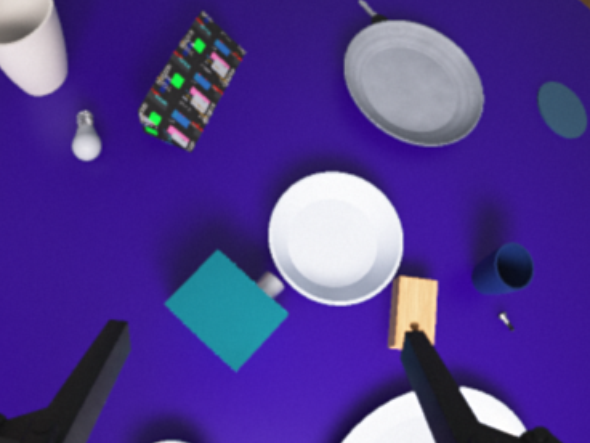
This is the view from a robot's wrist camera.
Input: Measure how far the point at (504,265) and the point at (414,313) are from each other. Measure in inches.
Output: 4.7in
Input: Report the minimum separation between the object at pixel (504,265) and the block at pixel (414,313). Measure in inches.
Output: 1.9in
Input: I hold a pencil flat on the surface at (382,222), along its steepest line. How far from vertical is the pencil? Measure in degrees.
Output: 41 degrees
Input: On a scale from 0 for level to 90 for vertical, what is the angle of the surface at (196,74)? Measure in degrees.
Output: 40 degrees
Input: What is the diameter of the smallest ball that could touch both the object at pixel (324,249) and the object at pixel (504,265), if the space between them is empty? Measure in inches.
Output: 3.4in
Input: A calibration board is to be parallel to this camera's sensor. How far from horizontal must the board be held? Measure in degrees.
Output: 19 degrees
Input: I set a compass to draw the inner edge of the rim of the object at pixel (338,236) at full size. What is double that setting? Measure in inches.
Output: 4.9in
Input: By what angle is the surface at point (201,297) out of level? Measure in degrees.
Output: 0 degrees
